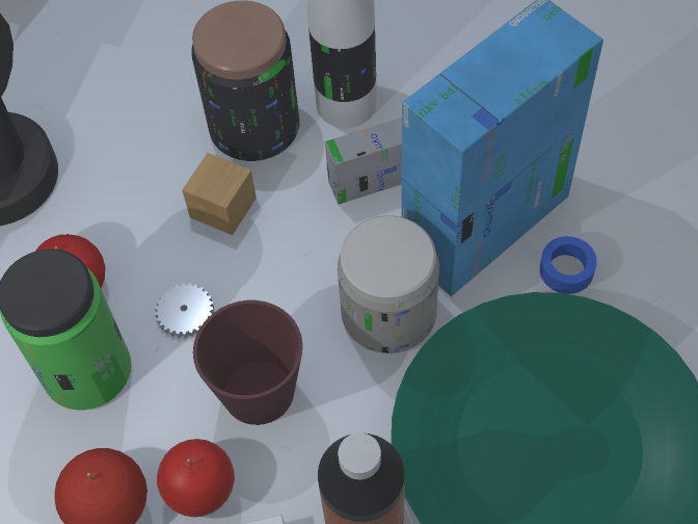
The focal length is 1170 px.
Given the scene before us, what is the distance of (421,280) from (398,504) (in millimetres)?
179

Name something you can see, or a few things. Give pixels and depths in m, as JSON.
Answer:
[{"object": "block", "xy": [219, 193], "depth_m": 1.049}, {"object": "cup", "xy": [250, 359], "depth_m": 1.007}, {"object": "box", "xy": [365, 161], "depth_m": 1.049}, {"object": "gear", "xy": [179, 303], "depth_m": 1.037}]

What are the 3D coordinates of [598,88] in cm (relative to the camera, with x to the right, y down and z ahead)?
(24.7, -17.1, 115.2)

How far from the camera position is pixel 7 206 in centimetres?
107.0

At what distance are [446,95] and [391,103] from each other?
0.912 ft

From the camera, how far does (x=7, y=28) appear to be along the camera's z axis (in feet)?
3.205

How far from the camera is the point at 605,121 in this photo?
1132mm

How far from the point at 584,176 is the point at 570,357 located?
0.194 metres

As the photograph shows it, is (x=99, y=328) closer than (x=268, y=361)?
Yes

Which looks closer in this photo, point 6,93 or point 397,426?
point 397,426

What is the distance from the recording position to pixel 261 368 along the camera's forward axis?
3.300ft

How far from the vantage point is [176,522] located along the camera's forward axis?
3.095 ft

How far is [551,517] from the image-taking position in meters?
0.929

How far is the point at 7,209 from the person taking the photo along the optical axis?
107.3cm

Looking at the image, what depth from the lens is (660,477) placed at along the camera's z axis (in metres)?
0.938

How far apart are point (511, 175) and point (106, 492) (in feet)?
1.326

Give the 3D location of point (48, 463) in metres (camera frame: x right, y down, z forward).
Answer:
(-0.249, 0.166, 0.973)
